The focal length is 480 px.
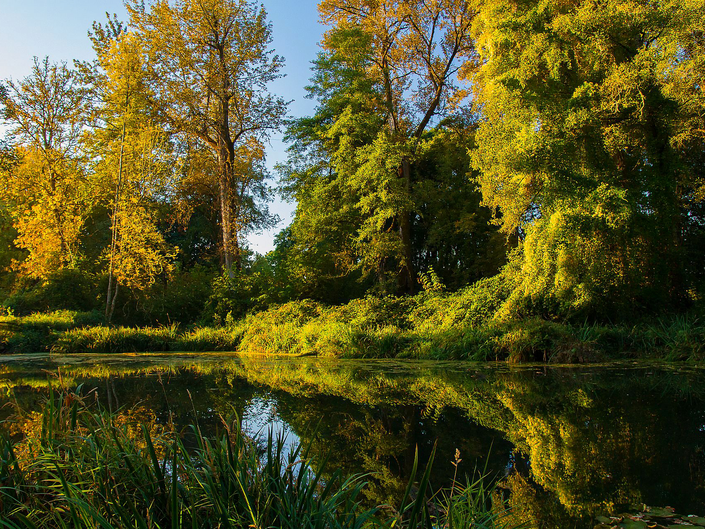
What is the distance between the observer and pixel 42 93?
1904 centimetres

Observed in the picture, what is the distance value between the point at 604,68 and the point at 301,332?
1034 centimetres

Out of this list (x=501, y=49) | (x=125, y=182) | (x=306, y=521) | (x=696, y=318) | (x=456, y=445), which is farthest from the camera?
(x=125, y=182)

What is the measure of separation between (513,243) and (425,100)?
6899mm

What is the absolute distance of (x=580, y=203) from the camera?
1068 centimetres

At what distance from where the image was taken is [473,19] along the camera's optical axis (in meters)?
15.7

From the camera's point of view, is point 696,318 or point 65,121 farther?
point 65,121

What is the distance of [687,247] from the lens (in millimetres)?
14041

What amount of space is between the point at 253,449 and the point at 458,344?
31.1 feet

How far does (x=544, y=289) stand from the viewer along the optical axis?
11548 millimetres

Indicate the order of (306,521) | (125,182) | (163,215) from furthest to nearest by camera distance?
(163,215), (125,182), (306,521)

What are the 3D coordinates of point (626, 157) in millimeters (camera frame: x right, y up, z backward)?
(6847, 2671, -12173)

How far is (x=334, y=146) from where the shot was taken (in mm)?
19132

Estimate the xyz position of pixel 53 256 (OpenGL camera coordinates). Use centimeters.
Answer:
(-1085, 29, -1727)

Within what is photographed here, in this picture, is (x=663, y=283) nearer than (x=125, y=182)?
Yes

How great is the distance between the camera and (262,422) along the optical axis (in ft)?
14.0

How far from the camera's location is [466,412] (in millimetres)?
4797

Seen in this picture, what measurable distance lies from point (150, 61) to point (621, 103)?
651 inches

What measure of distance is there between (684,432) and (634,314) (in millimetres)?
9076

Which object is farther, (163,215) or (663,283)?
(163,215)

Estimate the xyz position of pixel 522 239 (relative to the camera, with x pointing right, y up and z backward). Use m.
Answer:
(5.66, 0.84, -16.13)

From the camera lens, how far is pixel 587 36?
1135 centimetres

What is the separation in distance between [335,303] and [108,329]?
27.6ft
